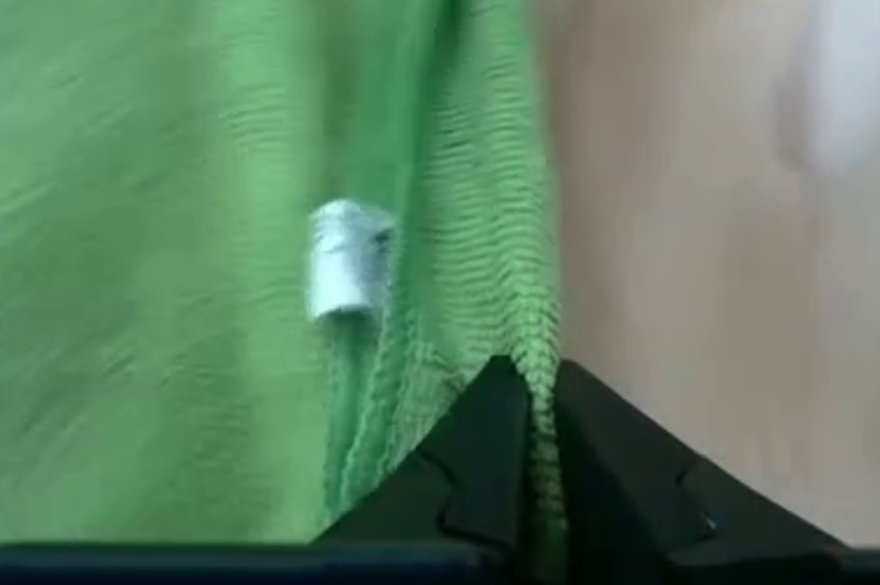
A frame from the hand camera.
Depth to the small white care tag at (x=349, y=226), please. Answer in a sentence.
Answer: In this image, the depth of the small white care tag at (x=349, y=226) is roughly 0.118 m.
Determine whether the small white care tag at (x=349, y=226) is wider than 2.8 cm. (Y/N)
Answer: N
